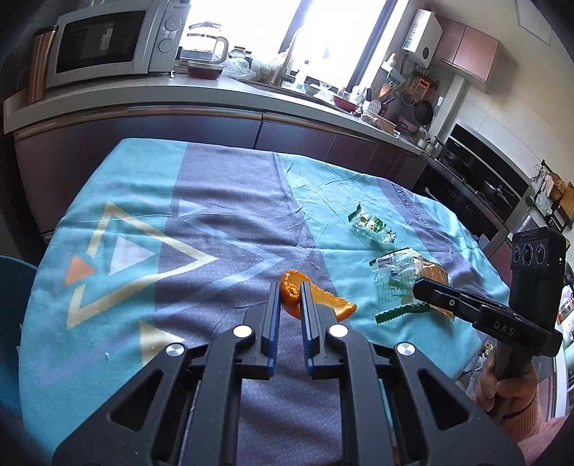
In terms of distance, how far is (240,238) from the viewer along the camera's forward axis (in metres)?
0.22

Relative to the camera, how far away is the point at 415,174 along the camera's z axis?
1439 millimetres

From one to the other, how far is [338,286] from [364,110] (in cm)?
116.5

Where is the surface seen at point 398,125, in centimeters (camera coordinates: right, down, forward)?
(98.0, -96.2, 163.4)

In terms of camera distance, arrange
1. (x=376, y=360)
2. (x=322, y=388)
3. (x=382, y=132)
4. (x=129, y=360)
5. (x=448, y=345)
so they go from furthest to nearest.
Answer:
(x=382, y=132), (x=448, y=345), (x=322, y=388), (x=129, y=360), (x=376, y=360)

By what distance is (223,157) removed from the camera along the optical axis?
0.34 metres

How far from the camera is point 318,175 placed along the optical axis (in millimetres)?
408

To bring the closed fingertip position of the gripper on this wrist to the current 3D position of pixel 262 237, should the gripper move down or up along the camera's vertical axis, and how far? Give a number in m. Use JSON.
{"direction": "up", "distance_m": 0.030}

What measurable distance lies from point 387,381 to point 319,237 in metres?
0.22

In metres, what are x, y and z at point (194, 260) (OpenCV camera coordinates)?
(-0.084, 0.025, 0.185)

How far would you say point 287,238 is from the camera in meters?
0.25

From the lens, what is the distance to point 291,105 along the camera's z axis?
59.2cm

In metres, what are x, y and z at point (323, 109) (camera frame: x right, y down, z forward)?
(0.124, -0.437, 0.694)

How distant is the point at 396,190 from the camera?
519mm

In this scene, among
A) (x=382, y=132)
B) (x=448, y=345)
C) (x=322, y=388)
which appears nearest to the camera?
(x=322, y=388)

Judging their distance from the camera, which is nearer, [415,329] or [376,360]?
[376,360]

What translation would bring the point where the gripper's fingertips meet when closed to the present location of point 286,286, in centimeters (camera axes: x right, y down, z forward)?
(-0.1, -0.4, -0.7)

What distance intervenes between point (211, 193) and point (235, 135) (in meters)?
0.38

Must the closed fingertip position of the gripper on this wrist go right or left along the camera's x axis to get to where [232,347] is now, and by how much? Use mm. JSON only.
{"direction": "left", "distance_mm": 20}

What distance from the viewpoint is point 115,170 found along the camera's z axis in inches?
8.79

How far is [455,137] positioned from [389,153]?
1.06 metres

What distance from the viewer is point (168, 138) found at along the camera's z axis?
1.482 ft

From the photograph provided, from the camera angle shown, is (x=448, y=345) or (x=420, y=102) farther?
(x=420, y=102)

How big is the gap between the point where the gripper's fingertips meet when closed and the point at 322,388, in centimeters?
8.8

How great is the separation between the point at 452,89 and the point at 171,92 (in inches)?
88.36

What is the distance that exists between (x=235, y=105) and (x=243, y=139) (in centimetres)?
10.7
